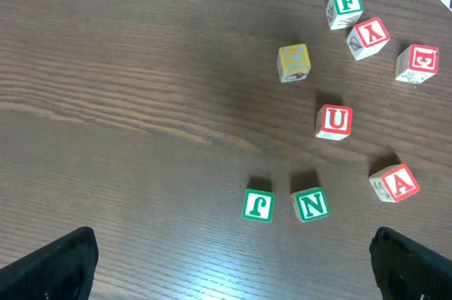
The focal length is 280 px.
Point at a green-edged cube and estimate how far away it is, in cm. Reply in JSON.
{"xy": [258, 199], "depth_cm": 28.8}
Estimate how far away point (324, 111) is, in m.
0.299
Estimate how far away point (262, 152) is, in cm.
32.6
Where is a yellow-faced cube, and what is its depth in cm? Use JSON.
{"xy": [293, 58], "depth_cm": 31.1}
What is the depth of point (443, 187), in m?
0.306
